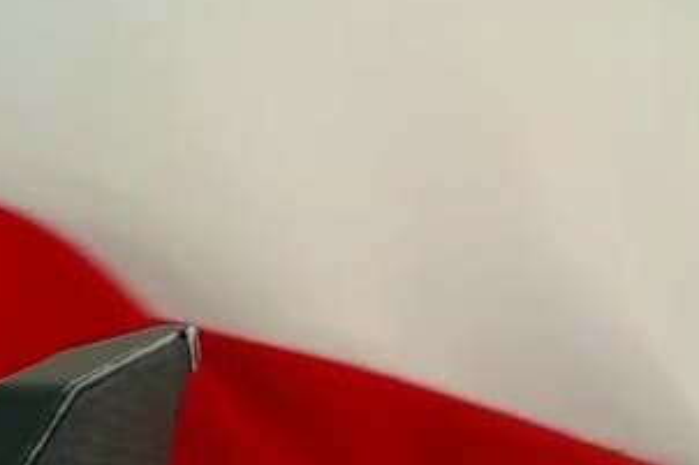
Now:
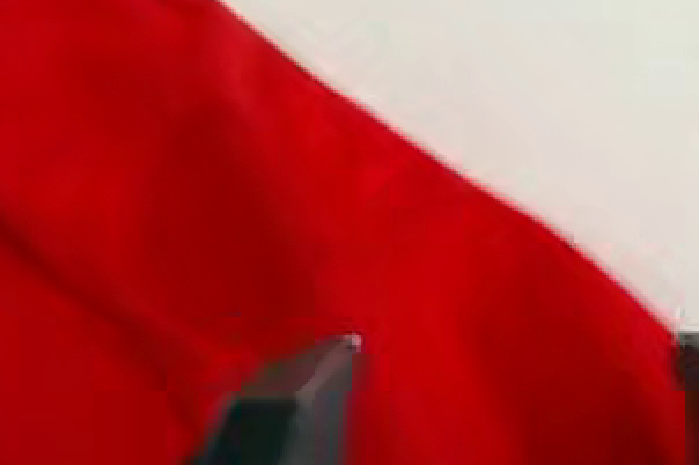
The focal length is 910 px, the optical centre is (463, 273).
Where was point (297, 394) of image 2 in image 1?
on the gripper
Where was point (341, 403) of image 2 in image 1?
on the gripper
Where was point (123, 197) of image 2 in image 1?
out of view
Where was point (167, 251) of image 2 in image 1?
out of view
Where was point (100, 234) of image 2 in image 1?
out of view
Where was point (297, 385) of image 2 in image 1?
on the gripper
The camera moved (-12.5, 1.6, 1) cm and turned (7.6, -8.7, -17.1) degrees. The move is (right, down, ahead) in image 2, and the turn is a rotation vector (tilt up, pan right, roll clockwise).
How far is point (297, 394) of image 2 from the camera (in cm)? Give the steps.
Same point in image 1: it moves with the camera, so can't triangulate
Depth by eye ≈ 7.6 cm
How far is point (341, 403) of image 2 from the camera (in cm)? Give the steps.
Same point in image 1: it moves with the camera, so can't triangulate
Depth by eye ≈ 8.5 cm
